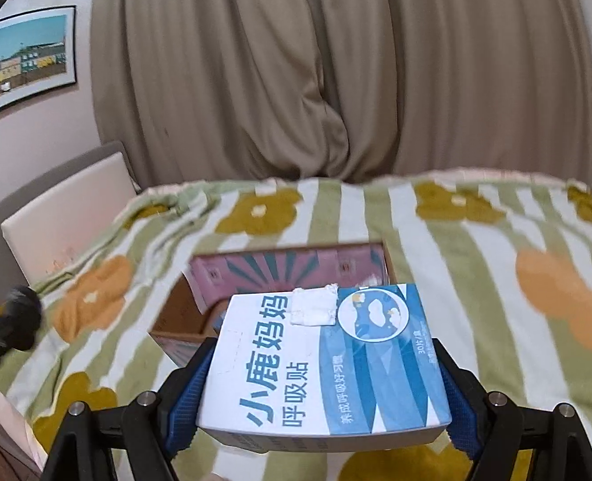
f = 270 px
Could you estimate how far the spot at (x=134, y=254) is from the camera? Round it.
approximately 65 cm

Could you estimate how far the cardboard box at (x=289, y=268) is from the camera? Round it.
approximately 42 cm

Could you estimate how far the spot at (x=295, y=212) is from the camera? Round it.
approximately 75 cm

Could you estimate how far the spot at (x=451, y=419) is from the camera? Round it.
approximately 6 cm

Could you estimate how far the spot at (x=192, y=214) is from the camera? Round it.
approximately 86 cm

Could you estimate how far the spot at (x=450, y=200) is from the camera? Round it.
approximately 64 cm

